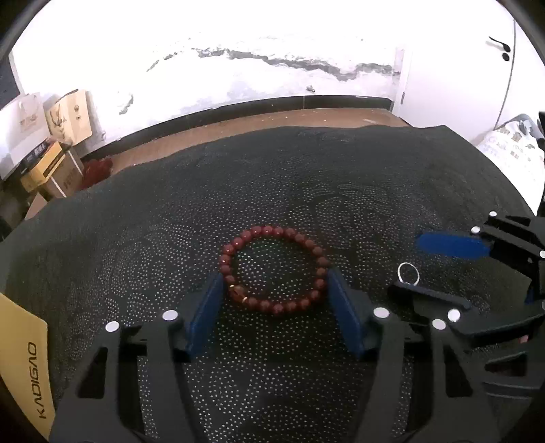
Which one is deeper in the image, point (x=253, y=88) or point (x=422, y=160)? point (x=253, y=88)
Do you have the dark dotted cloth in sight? Yes
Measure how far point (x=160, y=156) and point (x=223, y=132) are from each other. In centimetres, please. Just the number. 39.9
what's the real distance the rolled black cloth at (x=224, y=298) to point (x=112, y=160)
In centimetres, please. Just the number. Not visible
